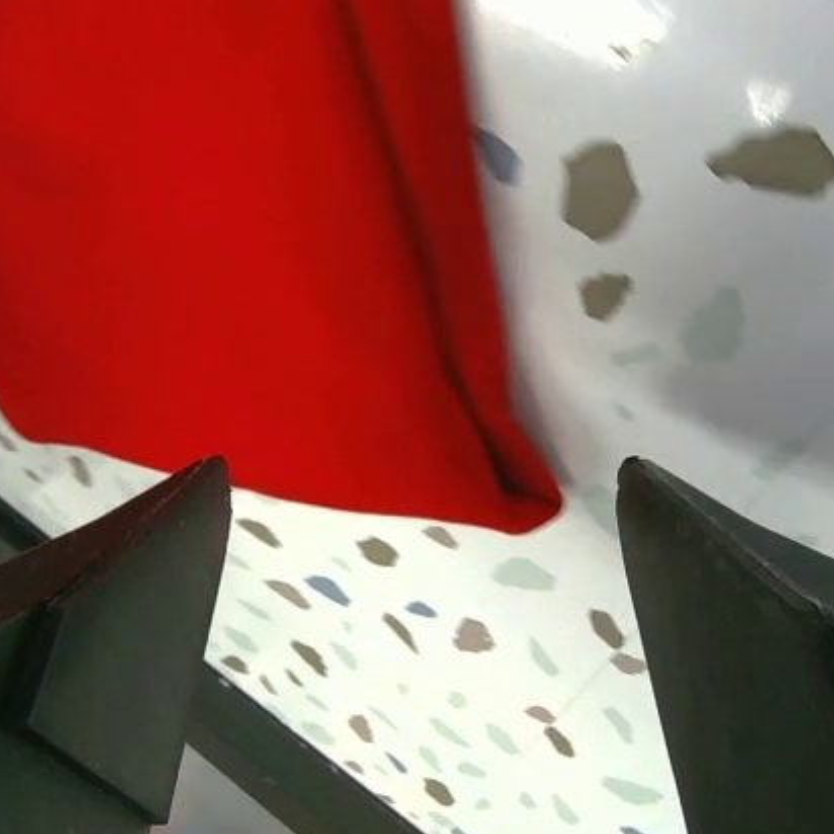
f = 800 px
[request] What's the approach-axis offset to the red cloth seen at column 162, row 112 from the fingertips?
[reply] 8.1 cm
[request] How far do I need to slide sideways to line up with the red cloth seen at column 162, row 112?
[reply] left 5.9 cm
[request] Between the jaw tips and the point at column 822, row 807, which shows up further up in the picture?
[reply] the jaw tips
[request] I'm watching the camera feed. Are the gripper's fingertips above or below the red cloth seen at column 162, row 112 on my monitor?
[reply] below
